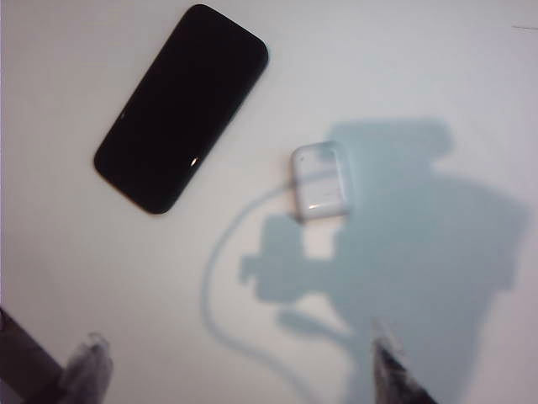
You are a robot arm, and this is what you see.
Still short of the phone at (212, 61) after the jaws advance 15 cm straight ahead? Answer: yes
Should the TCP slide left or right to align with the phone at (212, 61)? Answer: left
